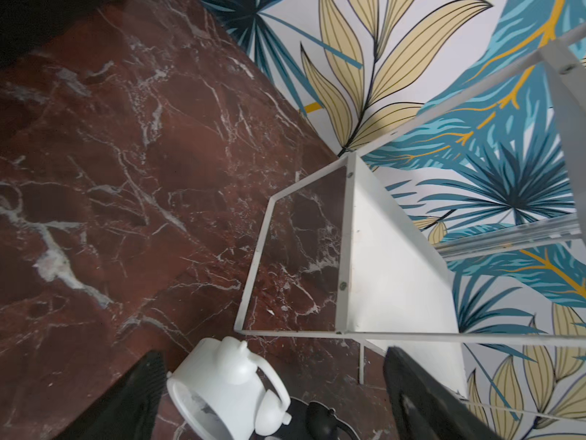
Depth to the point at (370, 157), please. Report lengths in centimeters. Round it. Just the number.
68
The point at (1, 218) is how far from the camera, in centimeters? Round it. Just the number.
18
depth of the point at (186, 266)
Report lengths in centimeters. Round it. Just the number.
28
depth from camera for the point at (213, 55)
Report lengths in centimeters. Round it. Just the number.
41
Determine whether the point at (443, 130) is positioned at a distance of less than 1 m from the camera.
yes
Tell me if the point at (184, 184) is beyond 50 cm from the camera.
no
